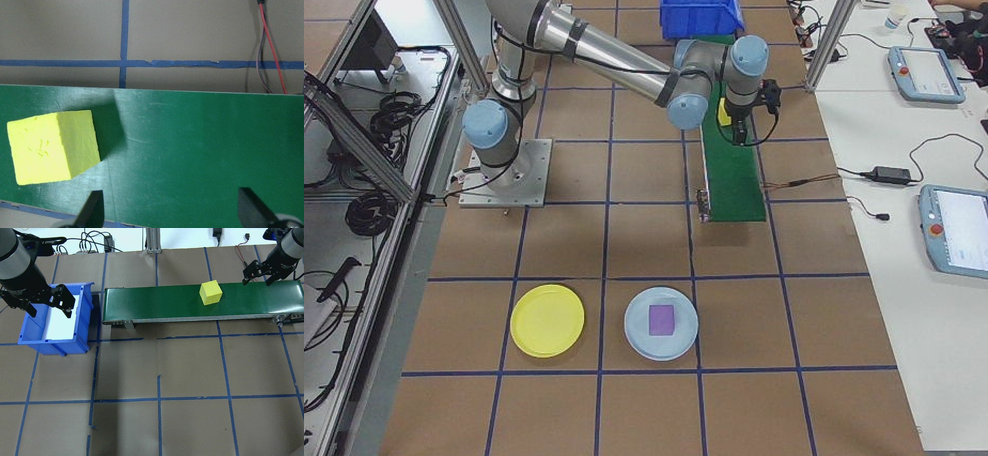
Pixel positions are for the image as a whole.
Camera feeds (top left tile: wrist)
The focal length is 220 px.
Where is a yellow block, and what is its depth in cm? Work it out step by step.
Pixel: (52, 146)
Endpoints: (47, 113), (60, 180)
Size in the image = √((60 − 47)² + (180 − 113)²) = 68 px
Actual size ≈ 6.2 cm
Depth = focal length × actual size ÷ size in the image = 220 × 6.2 ÷ 68 = 20.1 cm
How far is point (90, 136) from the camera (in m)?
0.240
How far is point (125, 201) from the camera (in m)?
0.243
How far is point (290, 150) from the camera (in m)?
0.207
